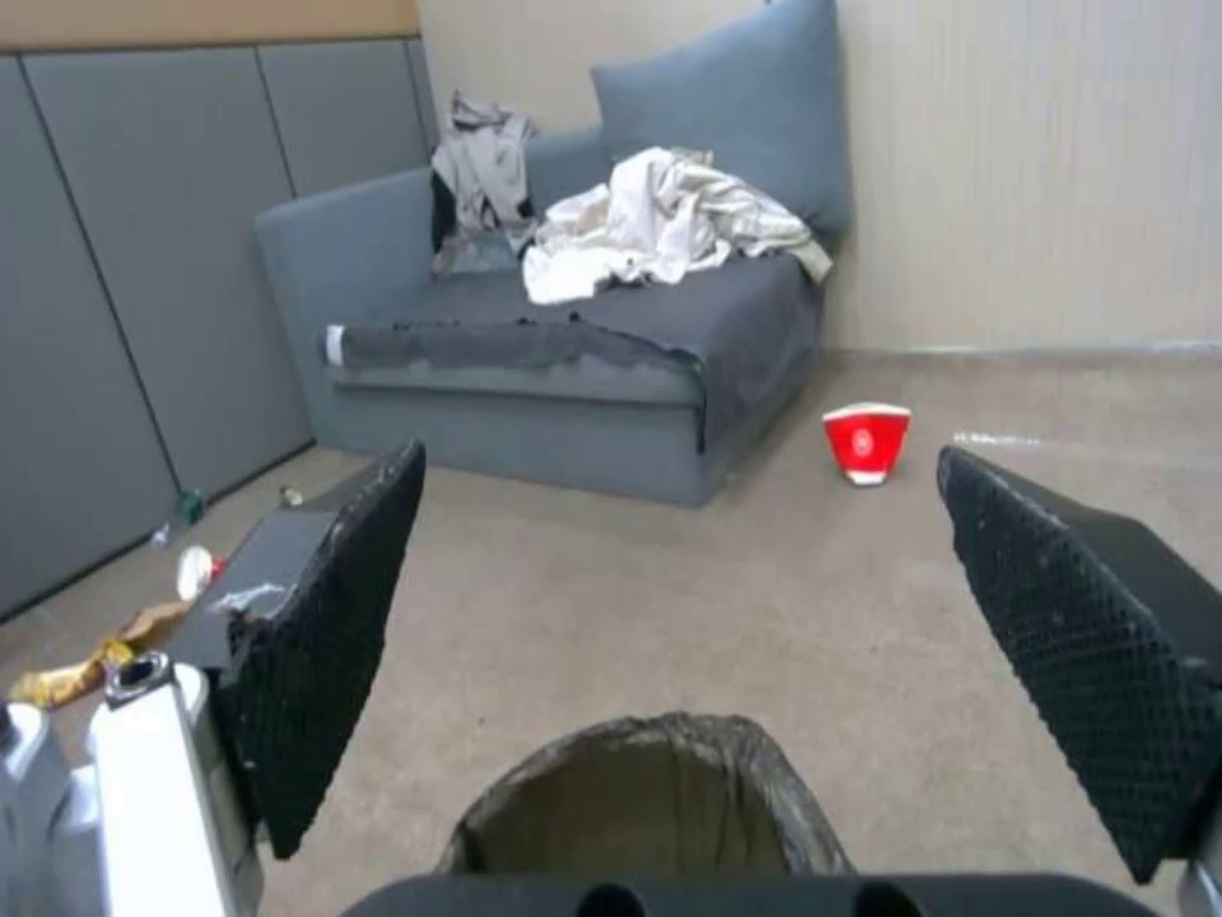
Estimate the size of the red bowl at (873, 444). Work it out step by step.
Real size ≈ 12.3 cm
Edges: (830, 444), (901, 444)
Size in pixels = 901 − 830 = 71 px
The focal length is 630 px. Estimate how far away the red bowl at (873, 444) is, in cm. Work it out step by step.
Distance from the camera = focal length × real size ÷ size in pixels = 630 × 12.3 ÷ 71 = 109.1 cm
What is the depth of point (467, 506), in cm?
142.6
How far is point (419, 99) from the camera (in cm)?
214.9
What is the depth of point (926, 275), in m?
1.532
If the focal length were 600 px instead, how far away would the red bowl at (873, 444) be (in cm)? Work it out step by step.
Distance from the camera = focal length × real size ÷ size in pixels = 600 × 12.3 ÷ 71 = 103.9 cm
